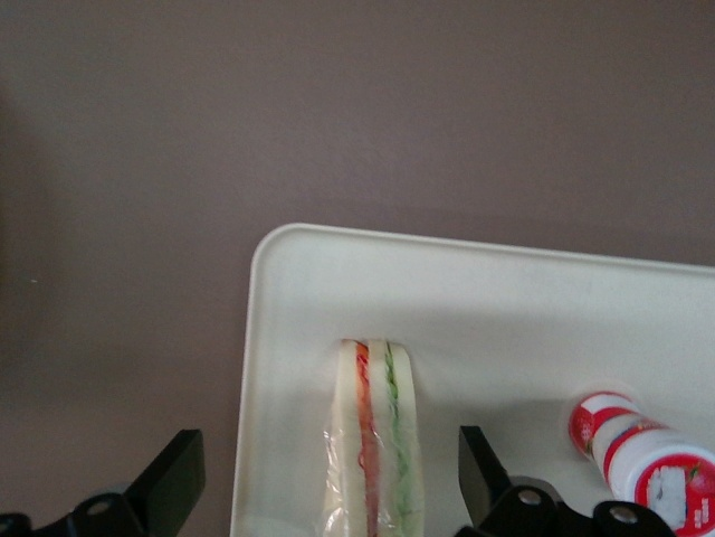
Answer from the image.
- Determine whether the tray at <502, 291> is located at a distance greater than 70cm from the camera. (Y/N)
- N.
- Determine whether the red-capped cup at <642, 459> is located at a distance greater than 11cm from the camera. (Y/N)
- Y.
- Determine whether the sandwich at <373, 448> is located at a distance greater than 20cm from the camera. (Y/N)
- Y.
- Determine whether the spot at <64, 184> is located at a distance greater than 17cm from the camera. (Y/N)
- Y.
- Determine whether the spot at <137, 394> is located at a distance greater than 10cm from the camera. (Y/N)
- Y.
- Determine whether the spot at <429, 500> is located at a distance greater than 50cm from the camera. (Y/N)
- N.
